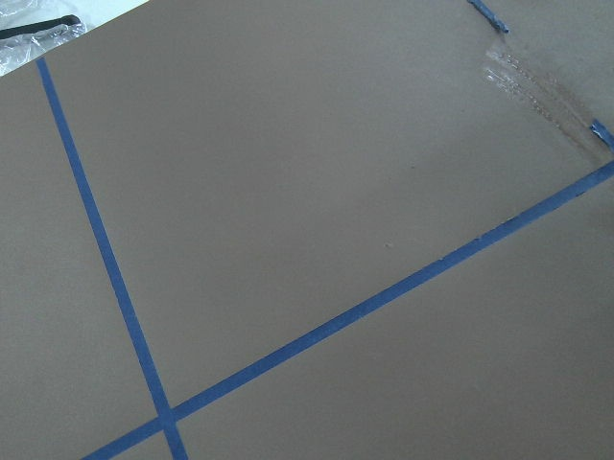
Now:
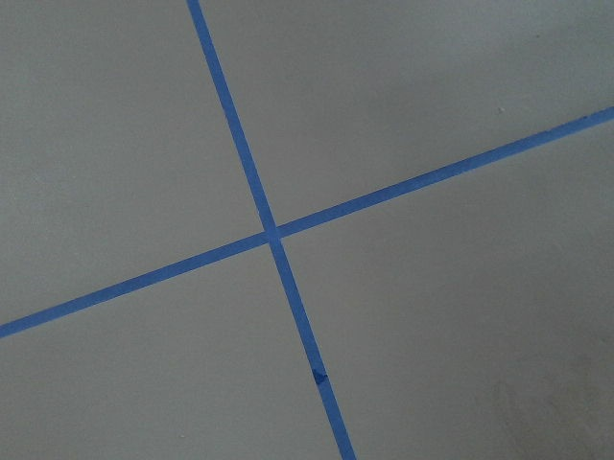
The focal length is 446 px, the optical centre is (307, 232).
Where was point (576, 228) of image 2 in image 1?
[492, 362]
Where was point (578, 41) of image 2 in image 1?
[454, 166]
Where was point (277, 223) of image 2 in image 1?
[172, 405]
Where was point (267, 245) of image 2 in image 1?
[161, 433]
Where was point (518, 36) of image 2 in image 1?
[394, 172]
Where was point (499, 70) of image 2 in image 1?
[380, 207]
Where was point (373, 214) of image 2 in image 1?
[272, 378]
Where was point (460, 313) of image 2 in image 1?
out of view
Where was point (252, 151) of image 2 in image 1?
[143, 328]
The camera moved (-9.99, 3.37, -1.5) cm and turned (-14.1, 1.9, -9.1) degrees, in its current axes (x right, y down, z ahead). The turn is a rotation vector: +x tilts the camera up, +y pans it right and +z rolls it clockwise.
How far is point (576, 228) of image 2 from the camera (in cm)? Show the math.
Match in image 1: (492, 362)
Lens distortion: small
Corrected for the turn = (492, 362) rotated by (14.1, -1.9, 9.1) degrees = (454, 273)
Disparity in x = 454 - 576 = -122 px
Pixels from centre = 454 - 307 = 147 px
Depth = (focal length * move right - pixels from centre * move ahead) / disparity = (446 * (-9.99) - 147 * (-1.5)) / (-122) = (-4455.54 - (-220.5)) / (-122) = -4235.04 / (-122) = 34.7 cm
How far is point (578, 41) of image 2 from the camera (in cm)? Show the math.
Match in image 1: (454, 166)
Lens distortion: small
Corrected for the turn = (454, 166) rotated by (14.1, -1.9, 9.1) degrees = (464, 74)
Disparity in x = 464 - 578 = -114 px
Pixels from centre = 464 - 307 = 157 px
Depth = (focal length * move right - pixels from centre * move ahead) / disparity = (446 * (-9.99) - 157 * (-1.5)) / (-114) = (-4455.54 - (-235.5)) / (-114) = -4220.04 / (-114) = 37.0 cm
